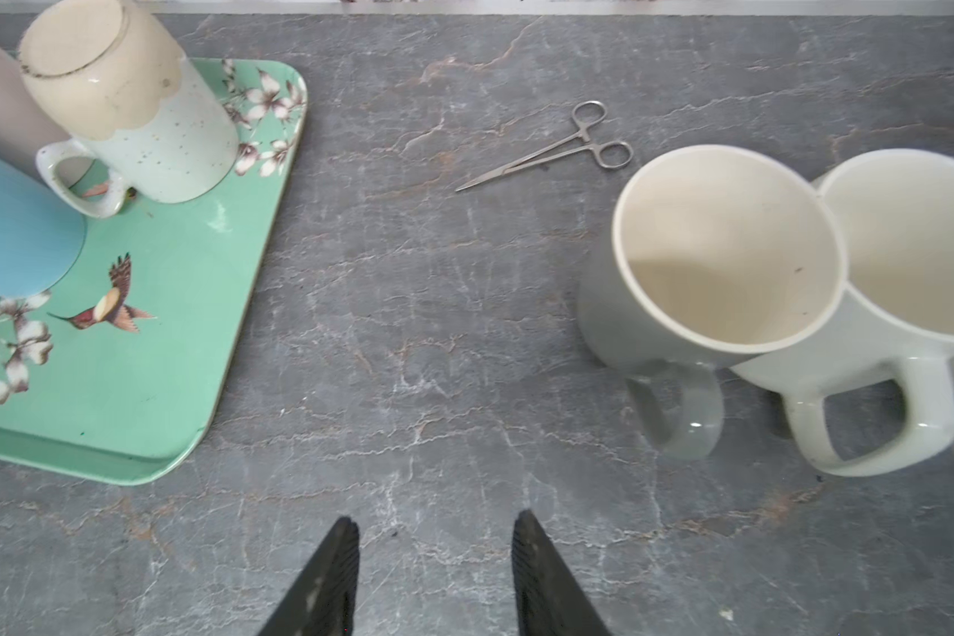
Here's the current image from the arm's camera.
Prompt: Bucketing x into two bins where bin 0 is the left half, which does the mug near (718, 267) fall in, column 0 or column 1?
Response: column 1

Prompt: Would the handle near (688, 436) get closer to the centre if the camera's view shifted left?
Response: no

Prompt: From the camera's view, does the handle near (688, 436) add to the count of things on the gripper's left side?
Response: no

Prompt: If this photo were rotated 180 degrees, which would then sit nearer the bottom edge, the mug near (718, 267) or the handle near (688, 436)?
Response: the mug

